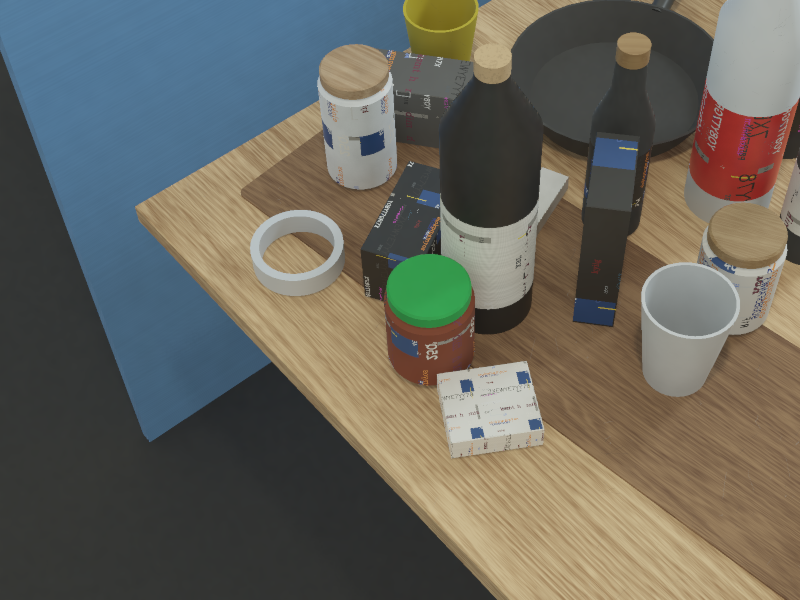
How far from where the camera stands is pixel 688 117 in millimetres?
1390

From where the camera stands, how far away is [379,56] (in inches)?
49.54

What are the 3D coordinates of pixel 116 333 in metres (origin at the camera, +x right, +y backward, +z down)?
(-0.405, -1.812, 0.048)

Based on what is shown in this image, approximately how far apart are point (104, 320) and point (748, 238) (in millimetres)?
978

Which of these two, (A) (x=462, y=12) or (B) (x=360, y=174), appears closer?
(B) (x=360, y=174)

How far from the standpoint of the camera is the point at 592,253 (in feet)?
3.742

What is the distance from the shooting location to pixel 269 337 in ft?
4.042

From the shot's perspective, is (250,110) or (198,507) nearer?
(250,110)

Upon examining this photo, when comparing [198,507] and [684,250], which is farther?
[198,507]

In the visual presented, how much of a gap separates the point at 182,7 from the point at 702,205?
0.665 metres

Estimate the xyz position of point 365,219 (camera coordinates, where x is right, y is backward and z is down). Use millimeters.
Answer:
(-36, -1318, -84)

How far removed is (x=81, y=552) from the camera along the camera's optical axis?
1916 millimetres

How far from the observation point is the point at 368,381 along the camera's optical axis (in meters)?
1.195

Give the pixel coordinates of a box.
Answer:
[605,228]

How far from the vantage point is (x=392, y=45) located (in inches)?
71.71

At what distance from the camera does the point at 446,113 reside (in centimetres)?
106.0

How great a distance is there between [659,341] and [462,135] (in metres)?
0.253

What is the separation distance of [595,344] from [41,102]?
71.0 centimetres
